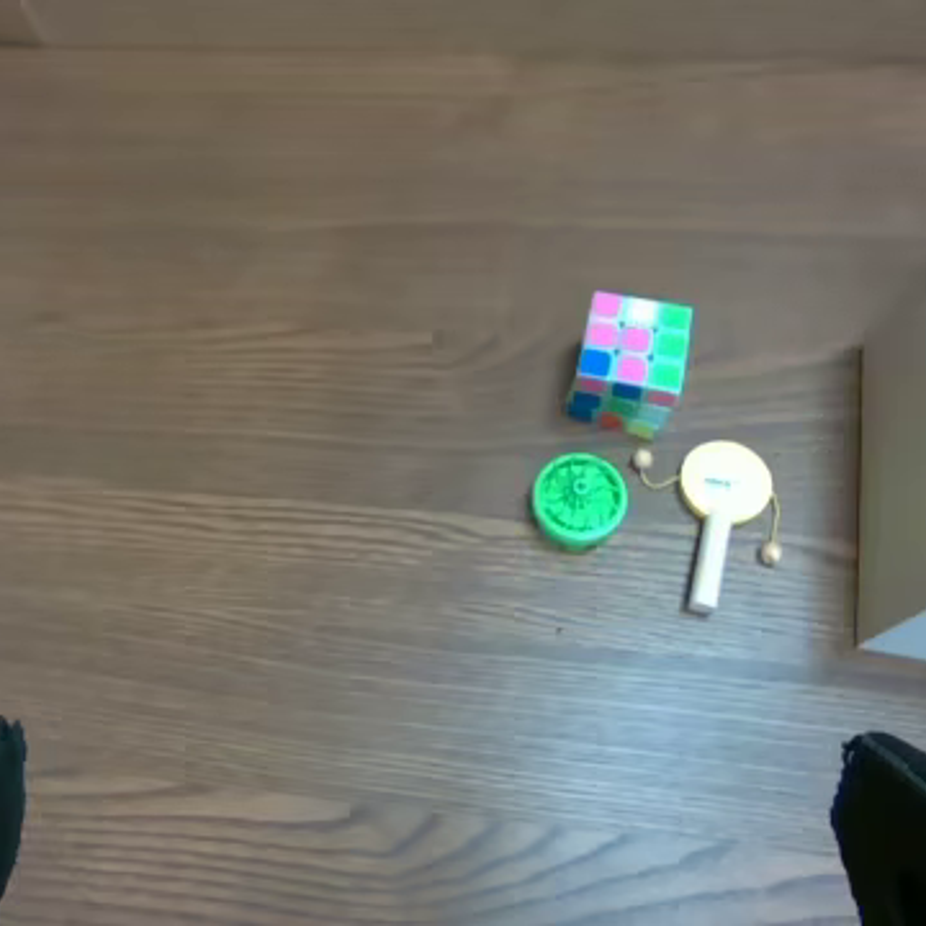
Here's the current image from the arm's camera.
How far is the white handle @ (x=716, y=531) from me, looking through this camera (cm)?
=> Approximately 46.0 cm.
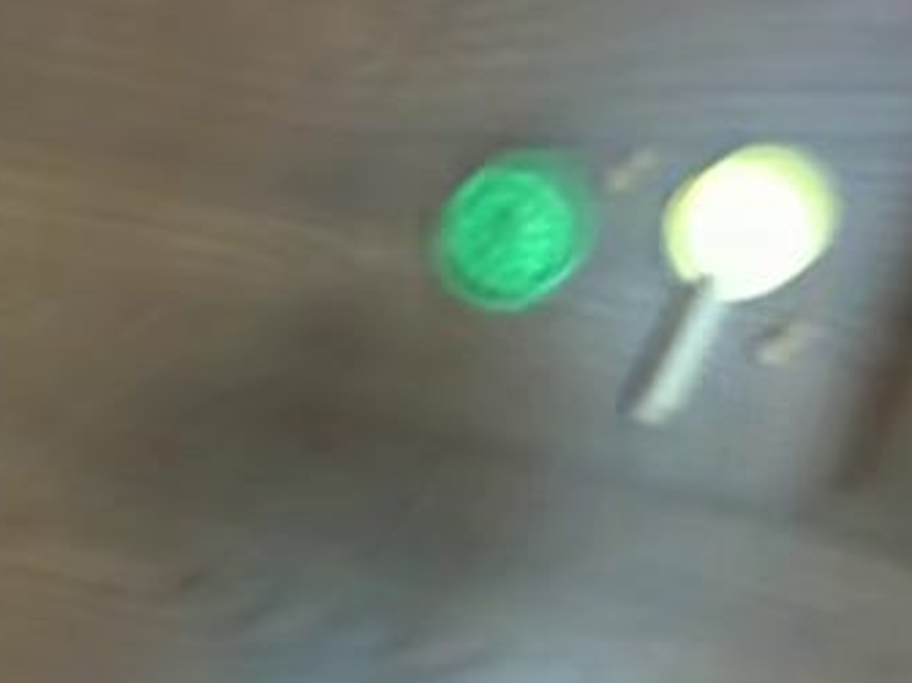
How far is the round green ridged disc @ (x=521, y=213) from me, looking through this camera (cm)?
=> Approximately 32.2 cm.
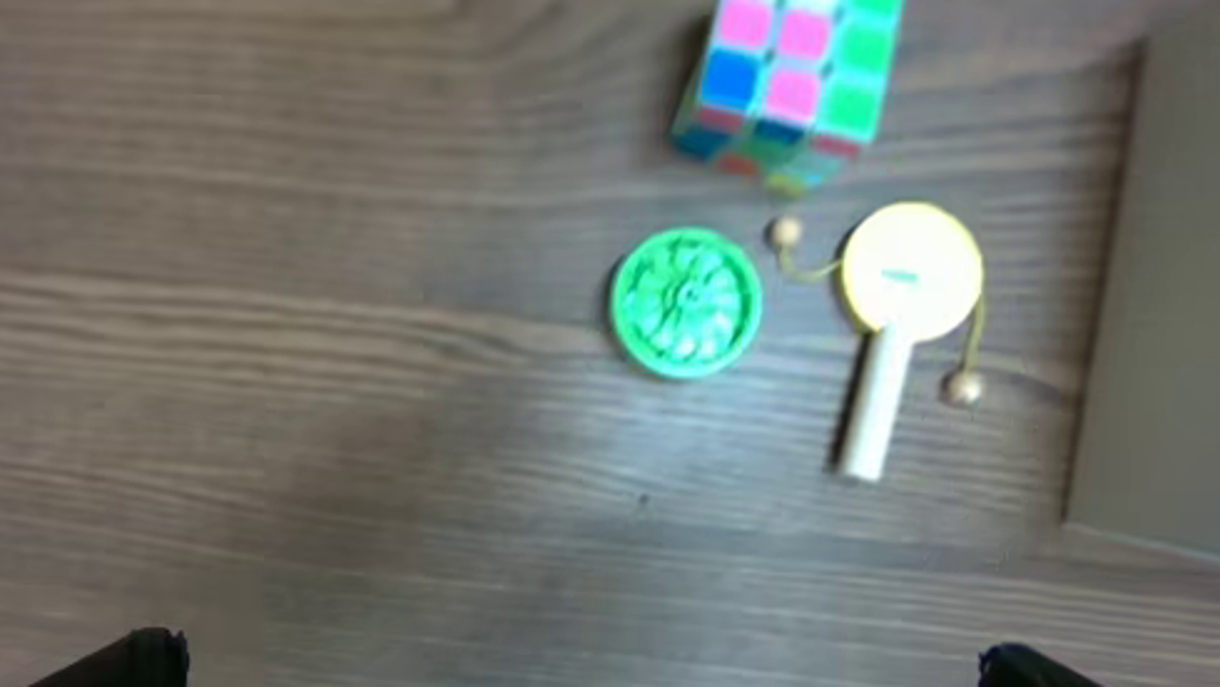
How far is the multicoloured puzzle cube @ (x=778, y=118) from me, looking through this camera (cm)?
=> Approximately 24.7 cm.
